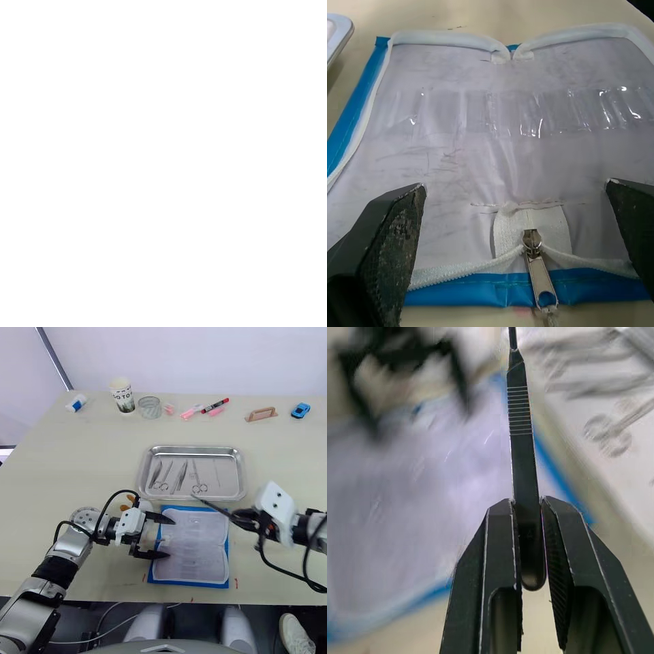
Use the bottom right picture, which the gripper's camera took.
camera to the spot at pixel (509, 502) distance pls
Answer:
3.6 in
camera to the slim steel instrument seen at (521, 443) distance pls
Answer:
4.0 in
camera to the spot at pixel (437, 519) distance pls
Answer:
7.3 in
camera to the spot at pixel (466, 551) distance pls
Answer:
2.7 in
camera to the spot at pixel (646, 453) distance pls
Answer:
8.9 in
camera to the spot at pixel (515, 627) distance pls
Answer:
2.4 in
